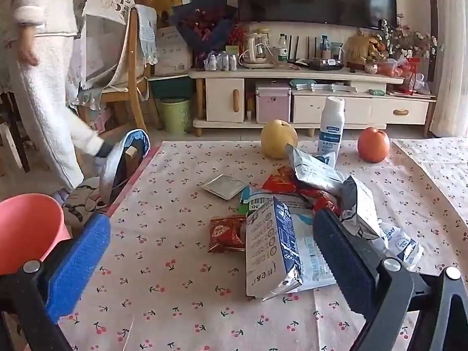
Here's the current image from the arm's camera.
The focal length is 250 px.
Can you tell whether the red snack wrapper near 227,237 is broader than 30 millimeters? Yep
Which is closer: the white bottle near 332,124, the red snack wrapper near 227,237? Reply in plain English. Closer: the red snack wrapper
